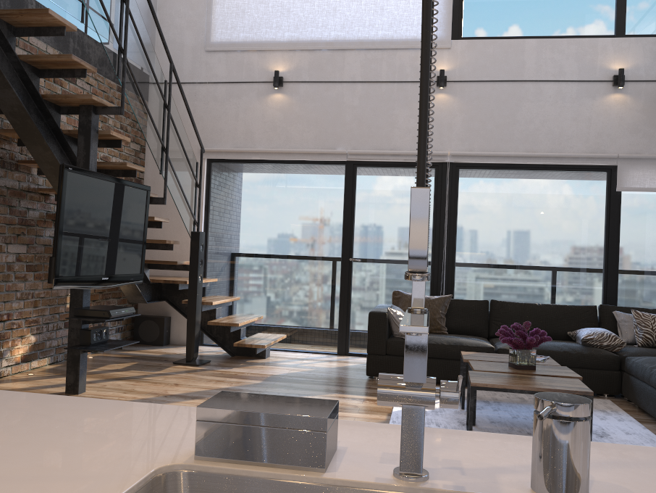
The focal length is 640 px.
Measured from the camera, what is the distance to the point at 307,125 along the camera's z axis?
22.4 feet

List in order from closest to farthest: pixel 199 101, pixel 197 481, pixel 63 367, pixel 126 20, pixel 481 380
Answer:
pixel 197 481 → pixel 481 380 → pixel 126 20 → pixel 63 367 → pixel 199 101

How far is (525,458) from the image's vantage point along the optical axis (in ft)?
3.44

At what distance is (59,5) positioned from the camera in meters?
5.54

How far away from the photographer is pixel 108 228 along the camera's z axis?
4.44 metres

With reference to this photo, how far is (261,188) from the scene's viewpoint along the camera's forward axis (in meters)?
6.95

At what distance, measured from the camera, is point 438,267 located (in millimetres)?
6595

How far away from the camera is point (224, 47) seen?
274 inches

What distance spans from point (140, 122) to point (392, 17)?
10.3 feet

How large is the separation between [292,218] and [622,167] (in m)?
3.33

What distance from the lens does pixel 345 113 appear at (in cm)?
675

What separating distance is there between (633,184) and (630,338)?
5.29 feet

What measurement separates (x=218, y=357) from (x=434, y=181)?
111 inches

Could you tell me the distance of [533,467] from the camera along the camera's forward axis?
90cm

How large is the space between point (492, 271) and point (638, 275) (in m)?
1.39

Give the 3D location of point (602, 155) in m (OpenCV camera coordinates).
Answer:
(2.67, -0.89, 6.30)

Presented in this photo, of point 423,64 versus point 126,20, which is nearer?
point 423,64

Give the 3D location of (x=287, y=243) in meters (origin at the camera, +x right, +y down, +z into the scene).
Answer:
(-0.43, -0.03, 6.88)

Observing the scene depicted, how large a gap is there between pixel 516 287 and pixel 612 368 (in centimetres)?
154

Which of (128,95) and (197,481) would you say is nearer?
(197,481)

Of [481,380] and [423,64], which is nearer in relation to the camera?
[423,64]

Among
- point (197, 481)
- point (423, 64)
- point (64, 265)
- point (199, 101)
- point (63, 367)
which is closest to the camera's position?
point (423, 64)

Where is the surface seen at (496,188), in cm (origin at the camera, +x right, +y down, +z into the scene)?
(172, -59, 657)
